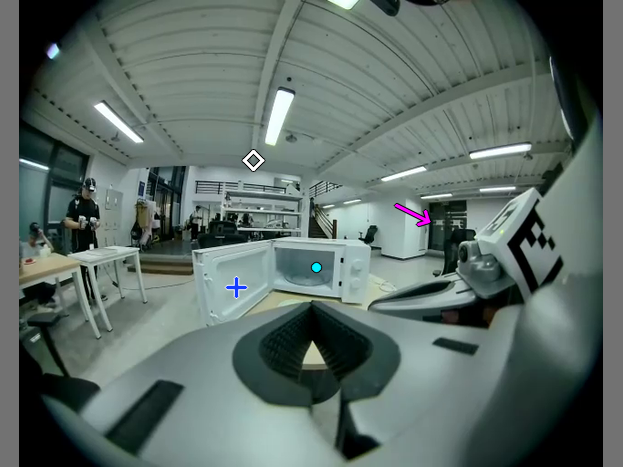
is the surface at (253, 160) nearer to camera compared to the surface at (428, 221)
yes

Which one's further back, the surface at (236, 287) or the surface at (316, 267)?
surface at (316, 267)

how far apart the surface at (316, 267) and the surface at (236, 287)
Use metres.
0.53

